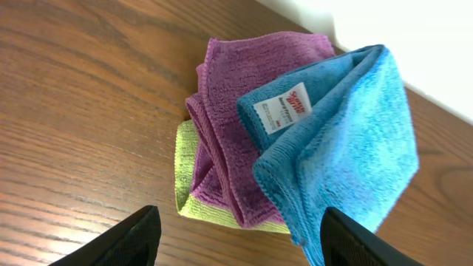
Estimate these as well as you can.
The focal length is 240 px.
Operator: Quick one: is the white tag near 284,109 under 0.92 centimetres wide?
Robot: no
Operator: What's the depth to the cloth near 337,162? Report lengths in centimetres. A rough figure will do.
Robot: 16 centimetres
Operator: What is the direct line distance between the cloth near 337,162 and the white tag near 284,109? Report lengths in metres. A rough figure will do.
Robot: 0.05 metres
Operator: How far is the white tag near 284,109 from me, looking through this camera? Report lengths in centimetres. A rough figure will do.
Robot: 16 centimetres
